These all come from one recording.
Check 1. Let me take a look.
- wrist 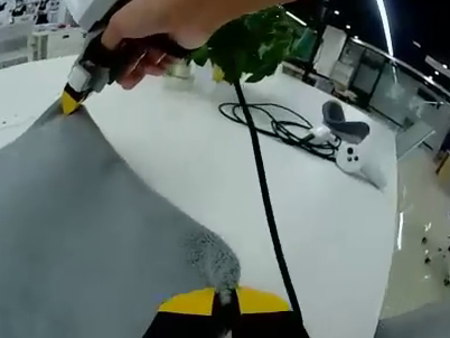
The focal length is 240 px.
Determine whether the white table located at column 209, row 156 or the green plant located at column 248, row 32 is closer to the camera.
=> the white table
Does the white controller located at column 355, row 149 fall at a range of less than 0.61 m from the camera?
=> yes
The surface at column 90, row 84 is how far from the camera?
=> 0.212 m
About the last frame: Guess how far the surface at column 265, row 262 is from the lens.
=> 0.224 m
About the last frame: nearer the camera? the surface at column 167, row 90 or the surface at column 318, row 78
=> the surface at column 167, row 90
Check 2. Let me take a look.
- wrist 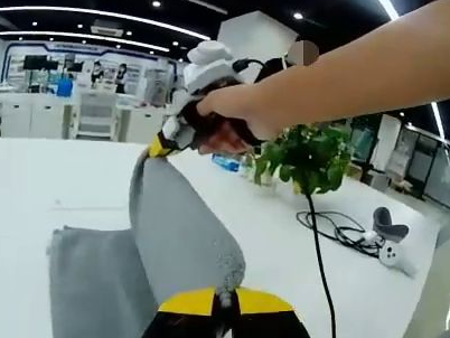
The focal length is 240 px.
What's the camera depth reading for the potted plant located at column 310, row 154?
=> 0.729 m
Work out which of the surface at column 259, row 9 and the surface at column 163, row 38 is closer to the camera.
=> the surface at column 259, row 9
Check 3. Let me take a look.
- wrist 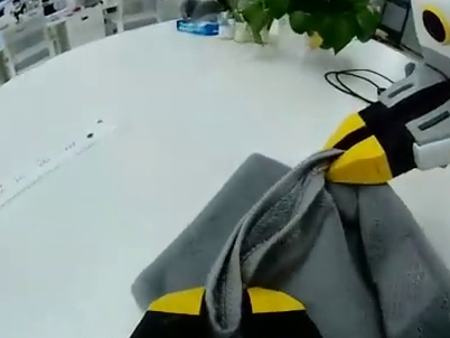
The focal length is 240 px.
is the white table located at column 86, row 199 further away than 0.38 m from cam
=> no
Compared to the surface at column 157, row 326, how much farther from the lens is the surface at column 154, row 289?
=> 0.075 m
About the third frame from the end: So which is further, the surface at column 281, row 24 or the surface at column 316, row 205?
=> the surface at column 281, row 24
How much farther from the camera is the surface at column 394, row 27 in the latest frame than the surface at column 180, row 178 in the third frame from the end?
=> 3.800 m
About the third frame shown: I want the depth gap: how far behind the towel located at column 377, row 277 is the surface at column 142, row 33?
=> 0.572 m
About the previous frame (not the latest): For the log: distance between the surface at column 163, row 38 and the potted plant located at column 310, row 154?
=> 6.315 m
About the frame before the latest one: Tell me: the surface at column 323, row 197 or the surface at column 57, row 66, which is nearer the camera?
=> the surface at column 323, row 197
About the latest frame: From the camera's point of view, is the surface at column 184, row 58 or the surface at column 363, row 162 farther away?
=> the surface at column 184, row 58
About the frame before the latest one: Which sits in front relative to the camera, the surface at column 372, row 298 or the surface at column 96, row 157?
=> the surface at column 372, row 298
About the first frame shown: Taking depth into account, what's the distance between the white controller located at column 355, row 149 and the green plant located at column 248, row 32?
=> 0.368 m
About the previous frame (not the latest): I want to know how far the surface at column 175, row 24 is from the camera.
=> 4.549 m
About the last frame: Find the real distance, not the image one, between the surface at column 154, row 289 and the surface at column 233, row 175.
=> 0.128 m
